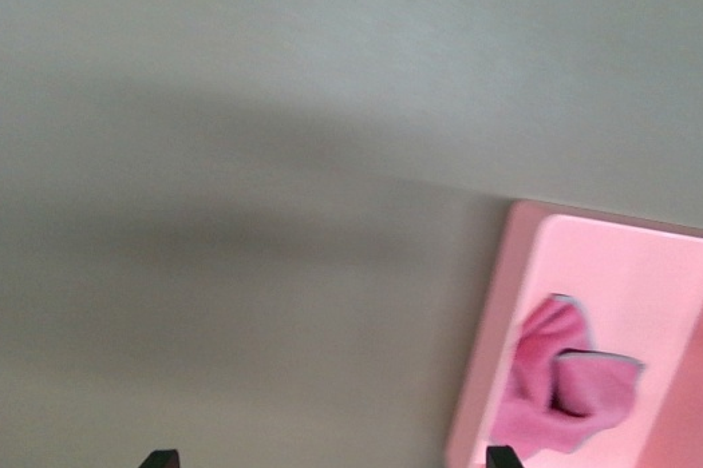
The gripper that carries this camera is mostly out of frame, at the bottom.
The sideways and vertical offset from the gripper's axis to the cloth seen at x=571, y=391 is 0.223 m right and 0.112 m down.
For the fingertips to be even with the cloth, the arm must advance 0.359 m.
